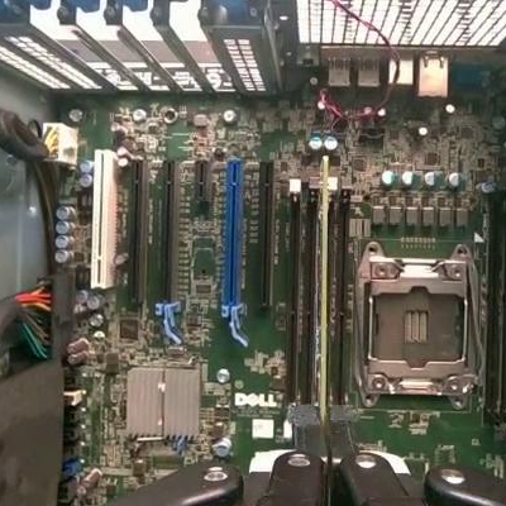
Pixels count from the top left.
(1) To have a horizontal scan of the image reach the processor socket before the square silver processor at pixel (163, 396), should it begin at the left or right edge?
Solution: right
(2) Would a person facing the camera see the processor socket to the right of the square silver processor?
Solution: no
